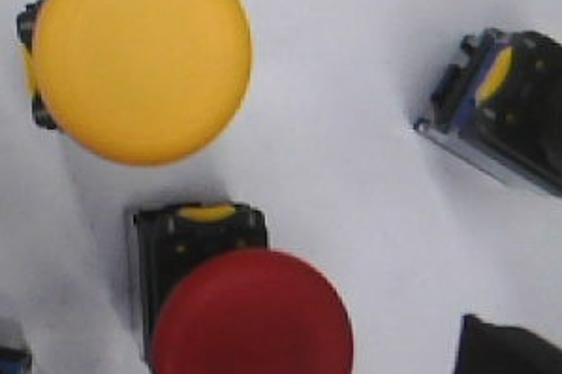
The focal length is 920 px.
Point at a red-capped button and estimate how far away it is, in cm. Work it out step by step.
Position in the image: (252, 350)
Endpoints: (151, 353), (352, 353)
Size in pixels = 352 - 151 = 201 px
Physical size ~ 3.8 cm
Depth = focal length * physical size / size in pixels = 920 * 3.8 / 201 = 17.4 cm
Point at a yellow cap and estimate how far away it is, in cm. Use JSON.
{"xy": [143, 31], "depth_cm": 15.9}
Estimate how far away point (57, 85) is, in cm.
15.9
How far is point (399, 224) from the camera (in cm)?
25.1
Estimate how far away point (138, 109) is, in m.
0.160
